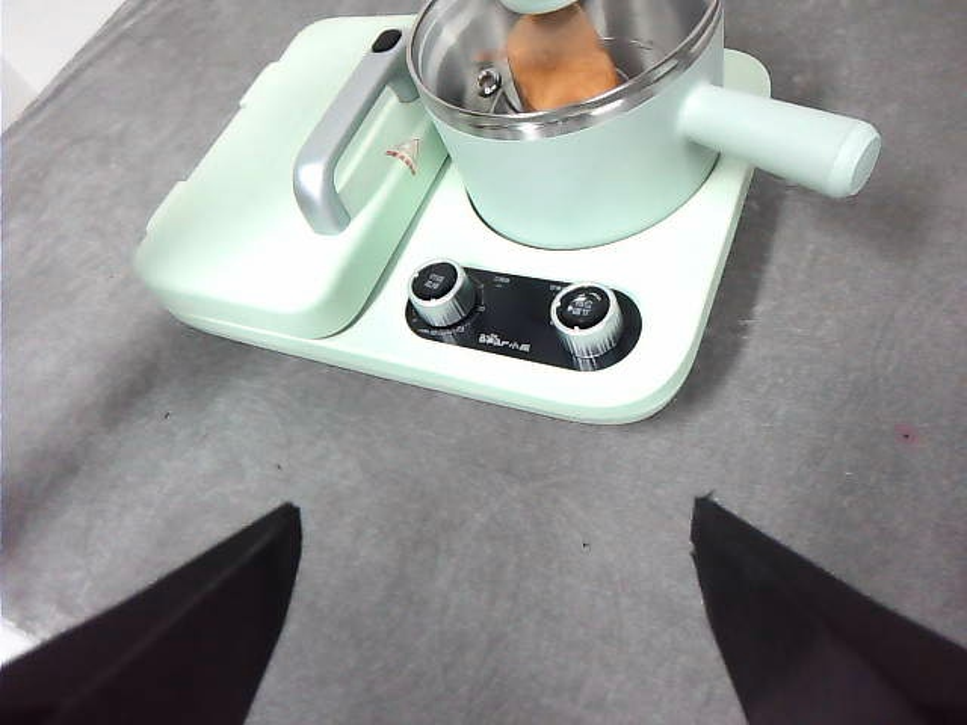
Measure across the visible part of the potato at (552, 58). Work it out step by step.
Actual span ≈ 4.5 cm
Opposite edges: (512, 72), (600, 42)
Apparent span = √((600 − 512)² + (72 − 42)²) = 93 px
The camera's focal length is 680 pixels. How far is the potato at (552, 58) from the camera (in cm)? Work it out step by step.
Distance = focal length × actual span ÷ apparent span = 680 × 4.5 ÷ 93 = 32.9 cm
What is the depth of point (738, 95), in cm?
30.9
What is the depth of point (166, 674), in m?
0.082
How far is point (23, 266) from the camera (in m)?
0.633
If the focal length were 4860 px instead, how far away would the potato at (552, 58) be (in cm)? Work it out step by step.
Distance = focal length × actual span ÷ apparent span = 4860 × 4.5 ÷ 93 = 235.2 cm
